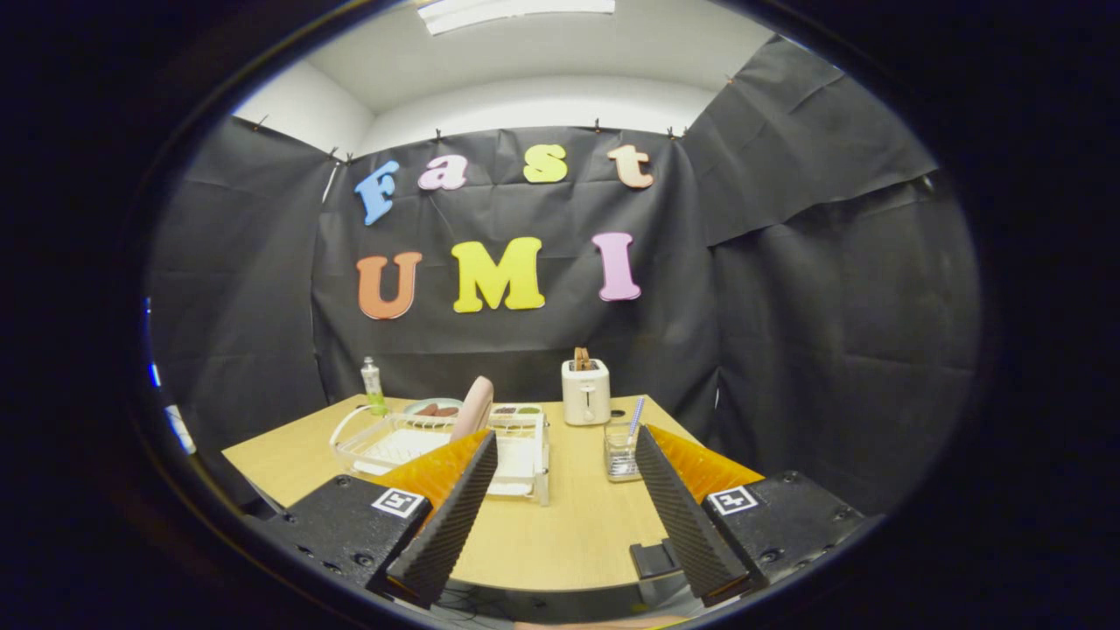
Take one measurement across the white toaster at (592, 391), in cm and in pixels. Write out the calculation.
Real size ≈ 12.1 cm
Opposite edges: (563, 393), (609, 391)
Apparent size = sqrt((609 - 563)^2 + (393 - 391)^2) = 46 px
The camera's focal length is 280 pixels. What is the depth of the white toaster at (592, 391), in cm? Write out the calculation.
Distance from the camera = focal length * real size / apparent size = 280 * 12.1 / 46 = 73.7 cm
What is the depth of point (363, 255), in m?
0.96
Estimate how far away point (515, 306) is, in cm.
103.5
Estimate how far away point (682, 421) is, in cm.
106.0
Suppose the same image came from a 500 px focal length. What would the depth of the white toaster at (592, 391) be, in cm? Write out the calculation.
Distance from the camera = focal length * real size / apparent size = 500 * 12.1 / 46 = 131.5 cm
